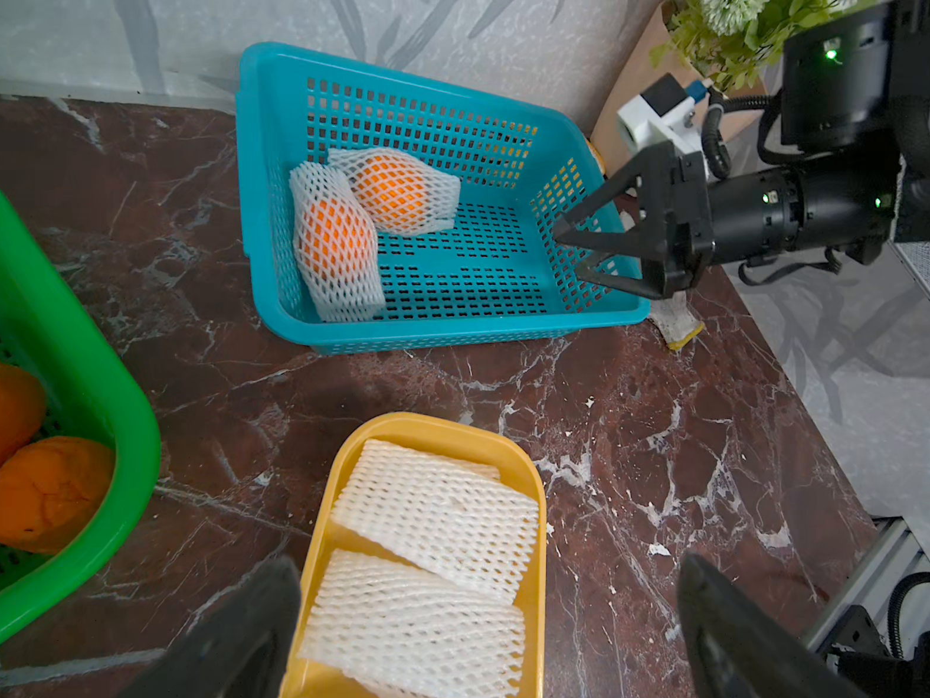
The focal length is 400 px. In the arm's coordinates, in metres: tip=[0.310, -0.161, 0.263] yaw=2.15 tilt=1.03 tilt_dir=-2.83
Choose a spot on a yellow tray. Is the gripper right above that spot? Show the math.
Yellow tray: at (403, 431)
Going straight down, the gripper lands at: (360, 582)
Offset right in the picture ≈ 0.017 m
Offset up in the picture ≈ 0.094 m
Picture right, in the arm's axes = (cos(yaw), sin(yaw)) = (cos(2.15), sin(2.15)) = (-0.547, 0.837)
Picture up, in the arm's axes = (-sin(yaw), cos(yaw)) = (-0.837, -0.547)
Move = offset right × picture right + offset up × picture up = 0.017 × (-0.547, 0.837) + 0.094 × (-0.837, -0.547) = (-0.088, -0.037) m
Target = tip + move = (0.310, -0.161) + (-0.088, -0.037) = (0.222, -0.198) m
Distance to move = √((-0.088)² + (-0.037)²) = 0.095 m
Lined up (within 0.02 m)? 0.095 ≥ 0.02, so no
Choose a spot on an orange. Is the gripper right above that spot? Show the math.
Orange: at (33, 508)
Going straight down, the gripper lands at: (360, 582)
Offset right in the picture ≈ -0.168 m
Offset up in the picture ≈ 0.031 m
Picture right, in the arm's axes = (cos(yaw), sin(yaw)) = (cos(2.15), sin(2.15)) = (-0.547, 0.837)
Picture up, in the arm's axes = (-sin(yaw), cos(yaw)) = (-0.837, -0.547)
Move = offset right × picture right + offset up × picture up = -0.168 × (-0.547, 0.837) + 0.031 × (-0.837, -0.547) = (0.066, -0.158) m
Target = tip + move = (0.310, -0.161) + (0.066, -0.158) = (0.376, -0.319) m
Distance to move = √(0.066² + (-0.158)²) = 0.171 m
Lined up (within 0.02 m)? 0.171 ≥ 0.02, so no
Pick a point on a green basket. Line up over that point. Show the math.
Green basket: at (57, 345)
Going straight down, the gripper lands at: (360, 582)
Offset right in the picture ≈ -0.175 m
Offset up in the picture ≈ 0.101 m
Picture right, in the arm's axes = (cos(yaw), sin(yaw)) = (cos(2.15), sin(2.15)) = (-0.547, 0.837)
Picture up, in the arm's axes = (-sin(yaw), cos(yaw)) = (-0.837, -0.547)
Move = offset right × picture right + offset up × picture up = -0.175 × (-0.547, 0.837) + 0.101 × (-0.837, -0.547) = (0.011, -0.202) m
Target = tip + move = (0.310, -0.161) + (0.011, -0.202) = (0.321, -0.363) m
Distance to move = √(0.011² + (-0.202)²) = 0.202 m
Lined up before moving (within 0.02 m)? 0.202 ≥ 0.02, so no
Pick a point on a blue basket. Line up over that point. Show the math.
Blue basket: at (482, 281)
Going straight down, the gripper lands at: (360, 582)
Offset right in the picture ≈ 0.102 m
Offset up in the picture ≈ 0.285 m
Picture right, in the arm's axes = (cos(yaw), sin(yaw)) = (cos(2.15), sin(2.15)) = (-0.547, 0.837)
Picture up, in the arm's axes = (-sin(yaw), cos(yaw)) = (-0.837, -0.547)
Move = offset right × picture right + offset up × picture up = 0.102 × (-0.547, 0.837) + 0.285 × (-0.837, -0.547) = (-0.294, -0.071) m
Target = tip + move = (0.310, -0.161) + (-0.294, -0.071) = (0.016, -0.232) m
Distance to move = √((-0.294)² + (-0.071)²) = 0.302 m
Lined up before moving (within 0.02 m)? 0.302 ≥ 0.02, so no
